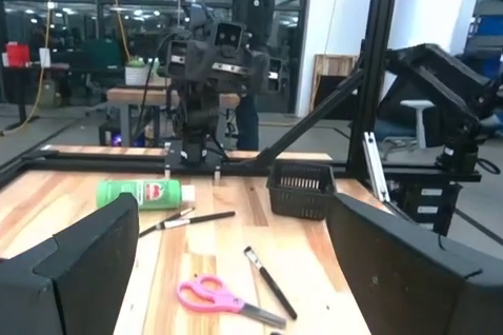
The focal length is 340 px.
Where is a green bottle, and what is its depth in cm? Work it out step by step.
Location: (160, 194)
Edge pixels: (96, 194), (195, 194)
Apparent size = 195 − 96 = 99 px
Physical size ≈ 16.3 cm
Depth = focal length × physical size ÷ apparent size = 340 × 16.3 ÷ 99 = 56.0 cm
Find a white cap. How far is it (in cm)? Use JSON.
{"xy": [188, 192], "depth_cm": 59.0}
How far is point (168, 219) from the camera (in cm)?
54.3
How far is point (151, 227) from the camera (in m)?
0.52
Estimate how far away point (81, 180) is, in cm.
69.0
